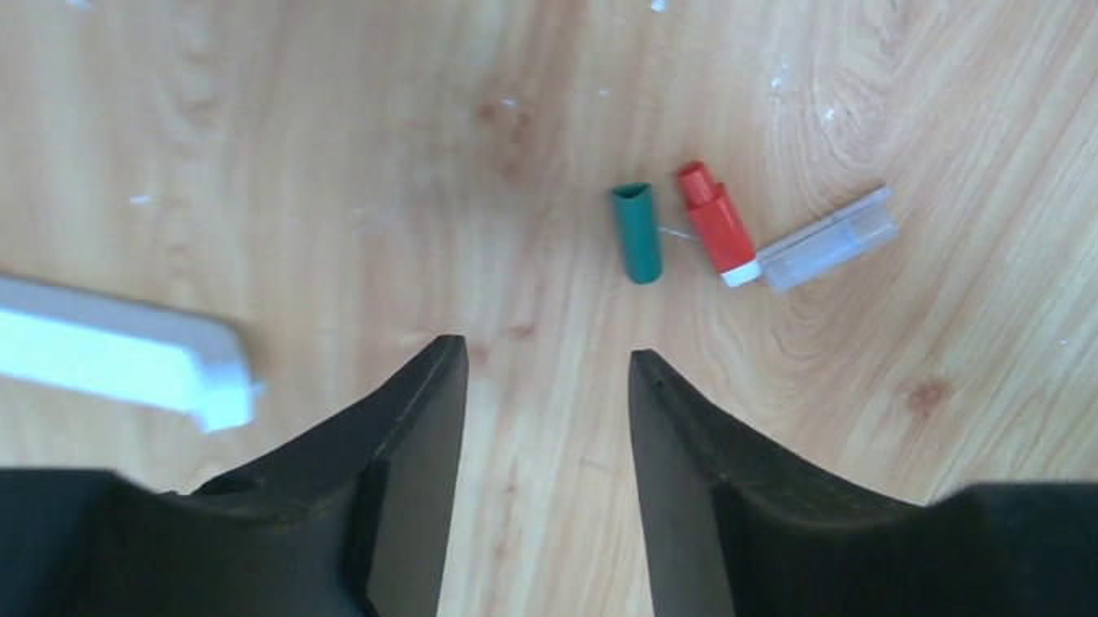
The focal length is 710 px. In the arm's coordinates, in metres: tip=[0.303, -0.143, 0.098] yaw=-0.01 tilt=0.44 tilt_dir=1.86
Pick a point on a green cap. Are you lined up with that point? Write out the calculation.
Green cap: pixel (632, 196)
Spot straight below the gripper: (585, 212)
Offset right in the picture ≈ 0.015 m
Offset up in the picture ≈ 0.008 m
Picture right, in the arm's axes = (cos(yaw), sin(yaw)) = (cos(-0.01), sin(-0.01)) = (1.000, -0.010)
Picture up, in the arm's axes = (-sin(yaw), cos(yaw)) = (0.010, 1.000)
Move = offset right × picture right + offset up × picture up = 0.015 × (1.000, -0.010) + 0.008 × (0.010, 1.000) = (0.015, 0.008) m
Target = tip + move = (0.303, -0.143) + (0.015, 0.008) = (0.318, -0.135) m
Length of the move = √(0.015² + 0.008²) = 0.017 m
Lined up (within 0.02 m)? 0.017 < 0.02, so yes
